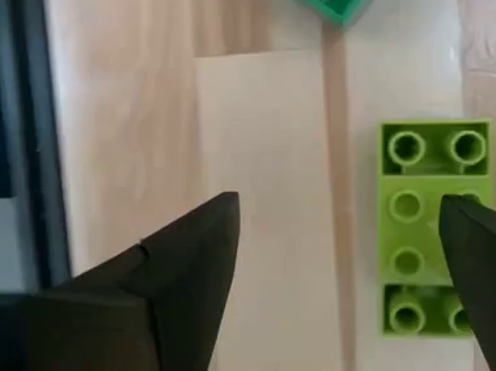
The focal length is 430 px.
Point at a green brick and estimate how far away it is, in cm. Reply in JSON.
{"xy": [433, 153], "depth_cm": 12.3}
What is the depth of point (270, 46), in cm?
14.3
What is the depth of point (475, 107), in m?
0.135
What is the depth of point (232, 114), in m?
0.146
